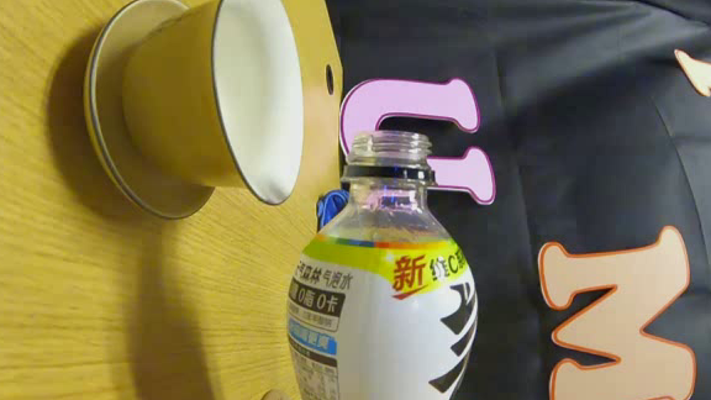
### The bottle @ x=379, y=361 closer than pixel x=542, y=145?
Yes

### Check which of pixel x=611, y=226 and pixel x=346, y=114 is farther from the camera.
The farther one is pixel x=346, y=114.

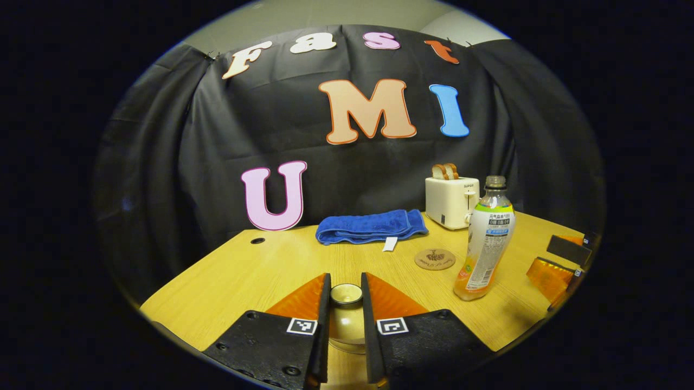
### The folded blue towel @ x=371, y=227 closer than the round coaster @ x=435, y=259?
No

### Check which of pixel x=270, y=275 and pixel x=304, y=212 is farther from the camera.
The farther one is pixel x=304, y=212.

